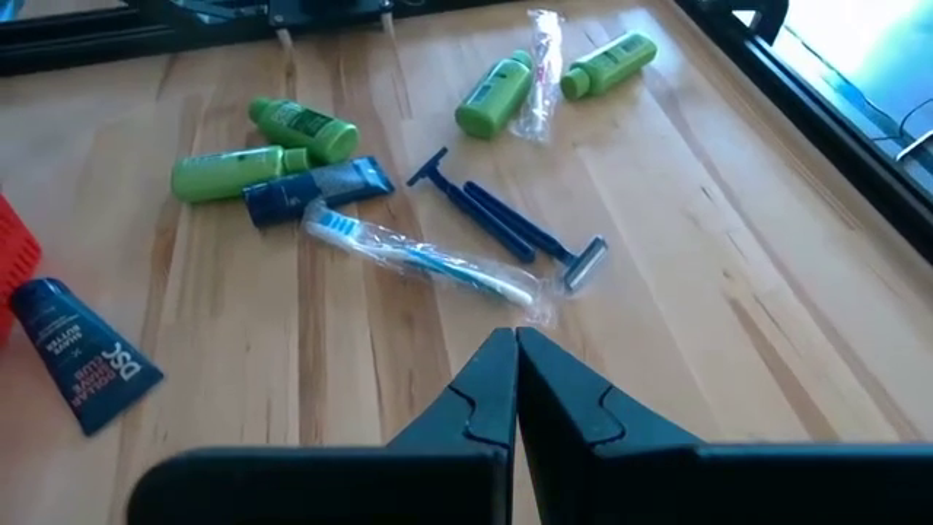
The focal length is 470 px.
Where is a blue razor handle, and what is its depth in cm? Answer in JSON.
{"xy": [519, 225], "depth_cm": 32.5}
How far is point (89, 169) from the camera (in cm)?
38.5
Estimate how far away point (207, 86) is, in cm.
44.8
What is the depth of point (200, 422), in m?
0.26
